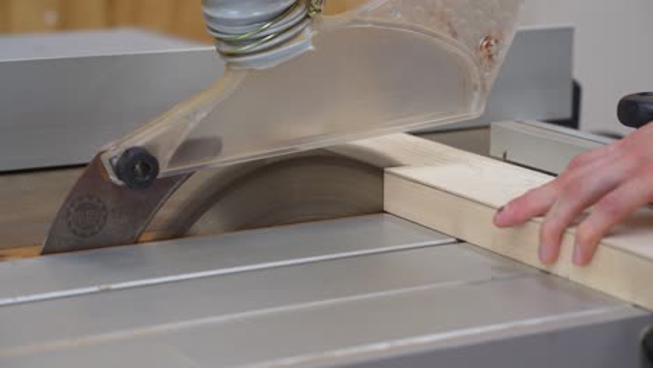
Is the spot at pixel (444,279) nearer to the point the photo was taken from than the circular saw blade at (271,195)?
Yes.
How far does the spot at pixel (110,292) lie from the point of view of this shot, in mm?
Roughly 1144 millimeters from the viewpoint.
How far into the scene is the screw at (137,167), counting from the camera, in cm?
The camera is 124 centimeters from the screw at (137,167).
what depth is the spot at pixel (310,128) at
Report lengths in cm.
About 131 centimeters from the camera.
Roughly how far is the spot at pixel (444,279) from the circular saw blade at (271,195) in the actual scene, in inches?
Estimated: 10 inches.
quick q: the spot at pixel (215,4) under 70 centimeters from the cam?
No.
